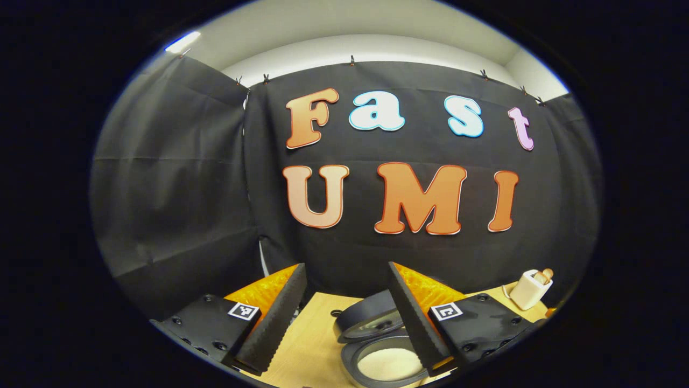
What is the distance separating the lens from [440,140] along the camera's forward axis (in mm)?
587

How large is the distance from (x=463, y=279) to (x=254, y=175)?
1227 millimetres

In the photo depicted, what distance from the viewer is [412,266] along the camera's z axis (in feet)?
2.121

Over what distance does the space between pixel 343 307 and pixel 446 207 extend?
26.47 inches

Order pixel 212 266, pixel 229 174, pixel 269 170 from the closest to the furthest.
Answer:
1. pixel 212 266
2. pixel 229 174
3. pixel 269 170

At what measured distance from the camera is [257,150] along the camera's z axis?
84.2 centimetres

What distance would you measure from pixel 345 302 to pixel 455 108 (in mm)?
1142

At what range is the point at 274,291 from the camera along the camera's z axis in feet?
0.304

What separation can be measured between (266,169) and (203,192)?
37.8 cm

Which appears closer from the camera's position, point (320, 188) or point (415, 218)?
point (415, 218)

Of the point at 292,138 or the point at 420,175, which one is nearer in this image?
the point at 420,175

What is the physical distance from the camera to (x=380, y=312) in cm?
19.4

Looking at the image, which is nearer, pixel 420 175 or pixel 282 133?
pixel 420 175

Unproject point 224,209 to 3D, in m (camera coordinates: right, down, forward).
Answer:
(-0.571, 0.071, 0.674)

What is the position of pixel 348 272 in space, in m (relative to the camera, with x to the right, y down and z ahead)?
(0.021, 0.422, 0.760)

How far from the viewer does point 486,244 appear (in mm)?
536

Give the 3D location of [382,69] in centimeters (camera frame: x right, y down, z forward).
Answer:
(20.1, -74.1, 64.3)

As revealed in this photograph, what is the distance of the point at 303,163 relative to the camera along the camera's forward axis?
30.43 inches

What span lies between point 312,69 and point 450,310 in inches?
46.36

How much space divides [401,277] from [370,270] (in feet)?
2.248

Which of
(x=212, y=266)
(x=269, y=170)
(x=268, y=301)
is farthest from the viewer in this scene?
(x=269, y=170)

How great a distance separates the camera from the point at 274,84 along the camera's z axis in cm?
80.2

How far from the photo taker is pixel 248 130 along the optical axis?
2.740 feet
